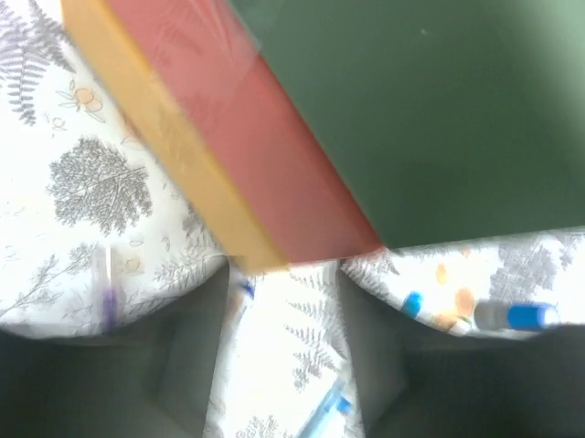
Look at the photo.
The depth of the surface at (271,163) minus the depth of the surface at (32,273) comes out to -2.3 inches.
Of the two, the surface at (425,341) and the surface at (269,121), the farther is the surface at (269,121).
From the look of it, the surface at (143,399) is 2.2 inches from the camera.
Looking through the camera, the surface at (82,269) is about 8.4 inches away.
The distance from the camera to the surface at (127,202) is 9.1 inches.
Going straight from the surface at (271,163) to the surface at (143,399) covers 4.0 inches.
